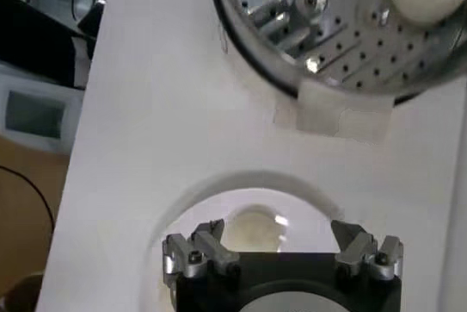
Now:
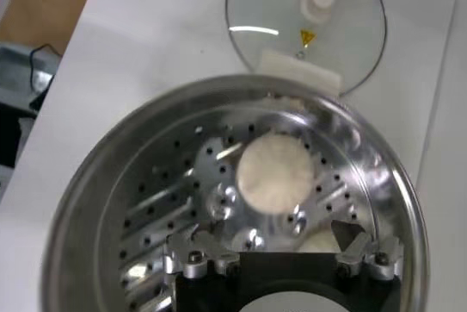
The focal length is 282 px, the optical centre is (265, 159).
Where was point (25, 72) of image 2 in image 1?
[65, 3]
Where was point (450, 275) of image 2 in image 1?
out of view
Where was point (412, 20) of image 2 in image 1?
out of view
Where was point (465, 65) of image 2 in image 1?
out of view
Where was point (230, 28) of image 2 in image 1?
out of view
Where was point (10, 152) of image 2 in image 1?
[69, 72]
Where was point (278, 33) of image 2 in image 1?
out of view
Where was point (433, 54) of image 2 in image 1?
out of view
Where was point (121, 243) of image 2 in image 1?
out of view
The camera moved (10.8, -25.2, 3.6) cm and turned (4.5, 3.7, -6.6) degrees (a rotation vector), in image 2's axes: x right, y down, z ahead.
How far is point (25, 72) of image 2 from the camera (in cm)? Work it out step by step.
Match in image 1: (65, 3)
Lens distortion: small
Without the rotation = (65, 3) rotated by (-4.5, -3.7, 6.6) degrees = (64, 2)
Shift in y = 2 - 72 = -70 px
Pixels from centre = 2 - 159 = -157 px
Depth = (focal length · move down - pixels from centre · move ahead) / shift = (282 · (-25.2) - (-157) · 3.6) / (-70) = (-7106.4 - (-565.2)) / (-70) = -6541.2 / (-70) = 93.4 cm
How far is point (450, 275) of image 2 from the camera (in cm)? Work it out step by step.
Match in image 1: out of view, so can't triangulate
Depth by eye ≈ 48.1 cm
